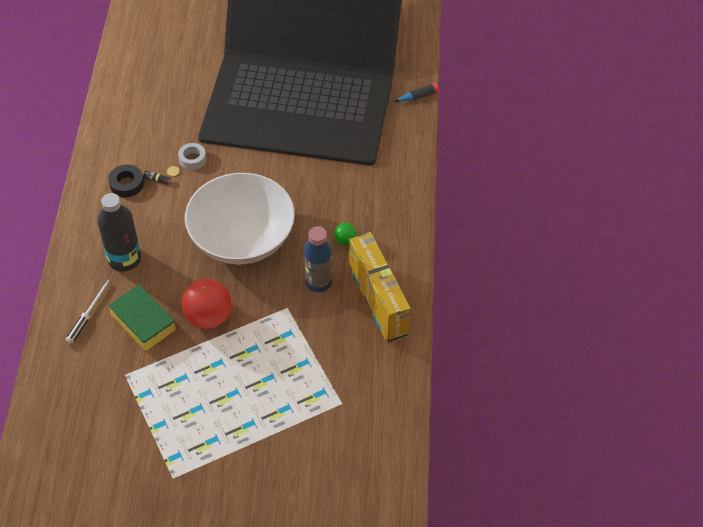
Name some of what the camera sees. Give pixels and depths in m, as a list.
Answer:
- sponge [142,317]: 2.078 m

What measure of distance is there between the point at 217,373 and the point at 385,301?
11.92 inches

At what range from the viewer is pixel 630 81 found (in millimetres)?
3448

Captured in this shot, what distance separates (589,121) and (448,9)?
0.568m

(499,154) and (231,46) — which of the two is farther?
(499,154)

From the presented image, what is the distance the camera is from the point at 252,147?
232.9 centimetres

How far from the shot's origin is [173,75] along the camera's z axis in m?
2.447

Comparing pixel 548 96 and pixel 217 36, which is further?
pixel 548 96

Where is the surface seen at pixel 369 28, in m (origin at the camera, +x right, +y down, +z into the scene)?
(0.035, -0.458, 2.408)

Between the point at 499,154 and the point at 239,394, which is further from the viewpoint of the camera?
the point at 499,154

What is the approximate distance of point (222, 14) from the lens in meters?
2.549

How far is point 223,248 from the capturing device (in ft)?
7.202

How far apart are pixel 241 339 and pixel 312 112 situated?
519 mm

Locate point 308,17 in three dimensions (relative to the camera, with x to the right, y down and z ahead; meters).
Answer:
(-0.084, -0.481, 2.417)

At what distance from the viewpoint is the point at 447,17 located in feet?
11.787

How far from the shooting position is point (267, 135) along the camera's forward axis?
7.682 ft

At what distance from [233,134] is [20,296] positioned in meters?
0.948

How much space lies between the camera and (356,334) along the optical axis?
82.57 inches
